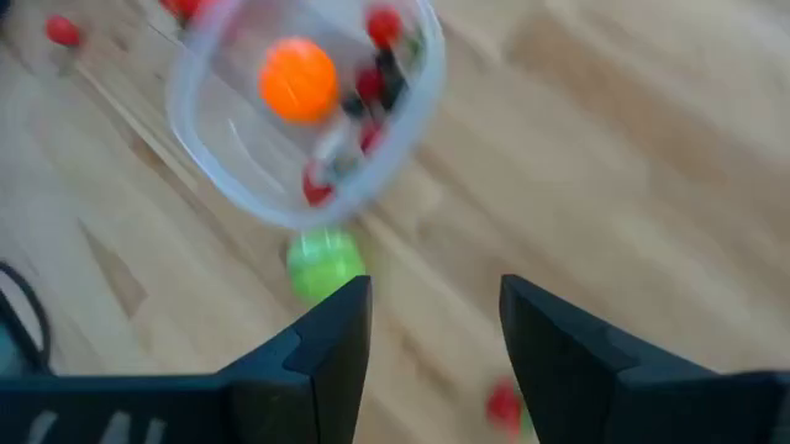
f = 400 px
In image terms, the vertical direction the green ball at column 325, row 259 must move to reach the orange fruit at column 298, row 74 is up.
To line up with the orange fruit at column 298, row 74, the gripper should sidestep left.
Horizontal direction the green ball must be moved in the image to align with the gripper: right.
